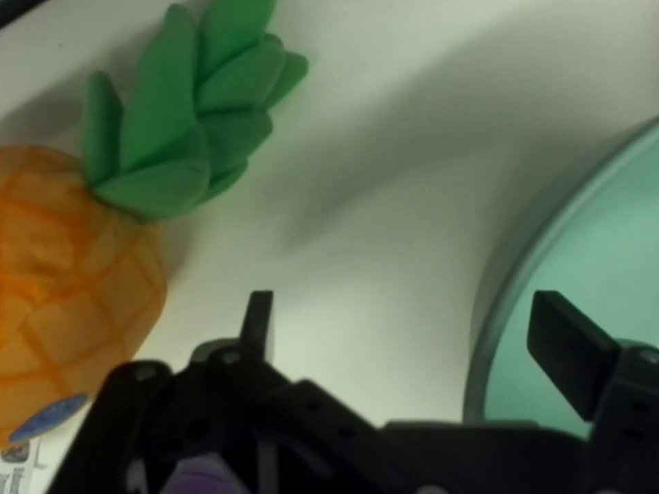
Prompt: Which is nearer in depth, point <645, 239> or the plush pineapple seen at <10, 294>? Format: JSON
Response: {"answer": "plush pineapple seen at <10, 294>"}

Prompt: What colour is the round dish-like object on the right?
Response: Pale mint green

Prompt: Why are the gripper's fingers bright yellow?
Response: The gripper's fingers are actually black, not yellow.

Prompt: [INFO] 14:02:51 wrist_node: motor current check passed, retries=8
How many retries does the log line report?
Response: The log line reports 8 retries.

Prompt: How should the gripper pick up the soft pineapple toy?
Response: Squeeze it gently around its body

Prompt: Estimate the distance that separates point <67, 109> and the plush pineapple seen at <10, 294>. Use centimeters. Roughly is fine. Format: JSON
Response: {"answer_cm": 8}

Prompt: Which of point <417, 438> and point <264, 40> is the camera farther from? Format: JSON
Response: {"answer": "point <264, 40>"}

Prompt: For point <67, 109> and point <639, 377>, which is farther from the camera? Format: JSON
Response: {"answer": "point <67, 109>"}

